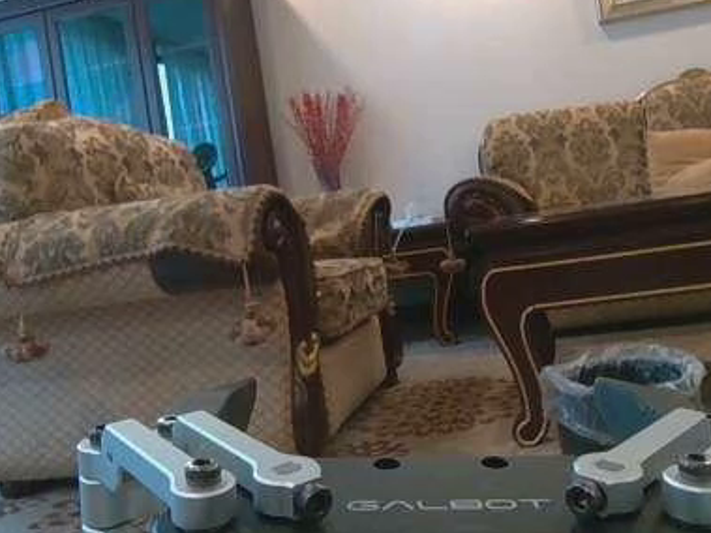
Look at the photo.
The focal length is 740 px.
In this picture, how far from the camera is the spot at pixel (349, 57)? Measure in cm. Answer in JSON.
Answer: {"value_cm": 395.2}
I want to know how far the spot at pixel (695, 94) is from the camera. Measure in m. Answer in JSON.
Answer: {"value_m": 3.264}
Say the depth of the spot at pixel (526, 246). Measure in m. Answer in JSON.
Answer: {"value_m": 1.652}
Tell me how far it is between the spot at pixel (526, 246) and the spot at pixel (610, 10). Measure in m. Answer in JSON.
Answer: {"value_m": 2.445}
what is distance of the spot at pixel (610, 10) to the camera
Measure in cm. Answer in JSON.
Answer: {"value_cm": 357.1}
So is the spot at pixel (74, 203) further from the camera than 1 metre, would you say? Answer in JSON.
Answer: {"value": true}
